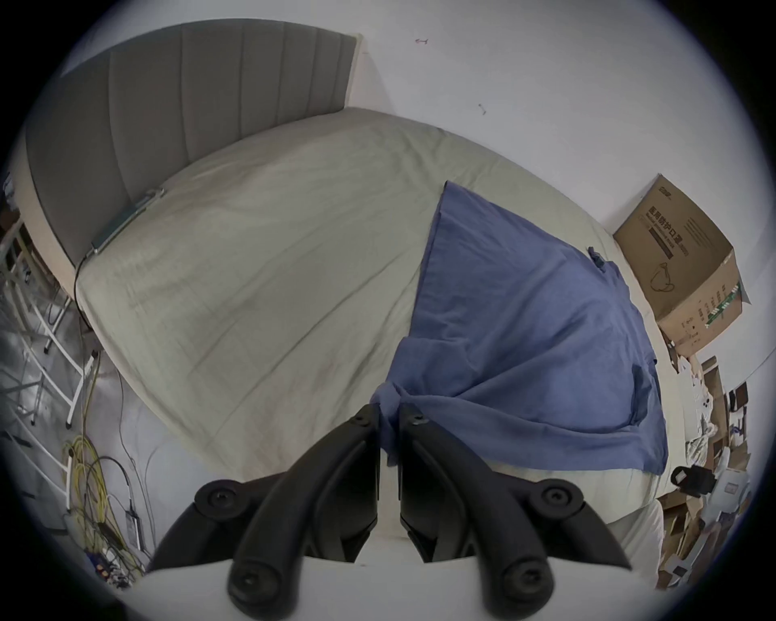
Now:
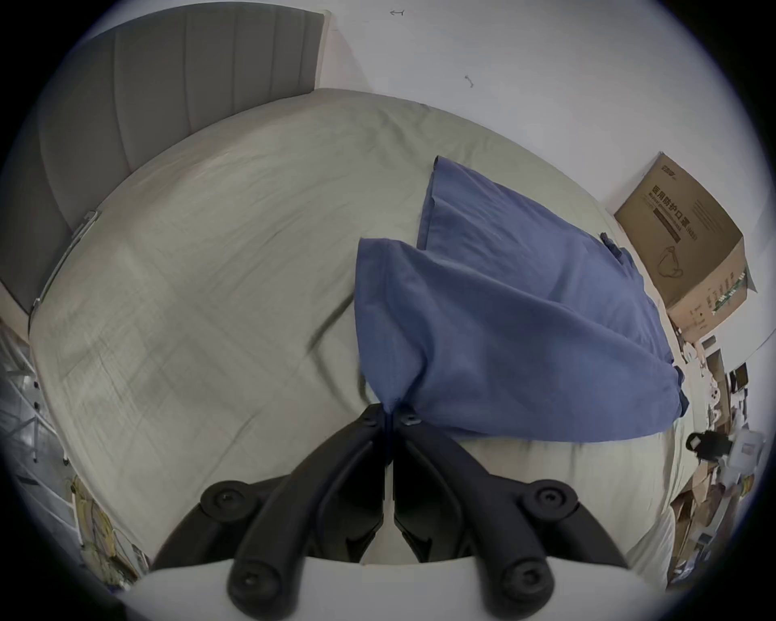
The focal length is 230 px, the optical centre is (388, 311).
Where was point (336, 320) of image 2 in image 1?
[376, 277]
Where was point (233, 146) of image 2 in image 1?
[288, 157]
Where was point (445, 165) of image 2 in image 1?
[452, 188]
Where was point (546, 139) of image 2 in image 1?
[550, 164]
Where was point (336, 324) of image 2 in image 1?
[376, 279]
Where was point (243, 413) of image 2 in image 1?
[317, 319]
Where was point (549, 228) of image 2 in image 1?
[532, 239]
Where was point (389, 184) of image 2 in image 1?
[410, 201]
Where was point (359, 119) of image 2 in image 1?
[386, 144]
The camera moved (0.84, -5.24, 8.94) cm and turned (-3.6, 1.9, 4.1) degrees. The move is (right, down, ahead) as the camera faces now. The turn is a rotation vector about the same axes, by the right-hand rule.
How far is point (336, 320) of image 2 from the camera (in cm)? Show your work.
Same point in image 1: (376, 277)
Lens distortion: small
Without the rotation = (376, 277) rotated by (3.6, -1.9, -4.1) degrees = (365, 263)
Disparity in y = 263 − 320 = -57 px
Pixels from centre = 263 − 311 = -48 px
Depth = (focal length × move down − pixels from centre × move ahead) ÷ disparity = (230 × (-5.24) − (-48) × 8.94) ÷ (-57) = (-1205.2 − (-429.12)) ÷ (-57) = -776.08 ÷ (-57) = 13.6 cm
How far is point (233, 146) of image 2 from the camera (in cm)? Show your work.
Same point in image 1: (288, 157)
Lens distortion: too large to triangulate
Depth ≈ 23.3 cm
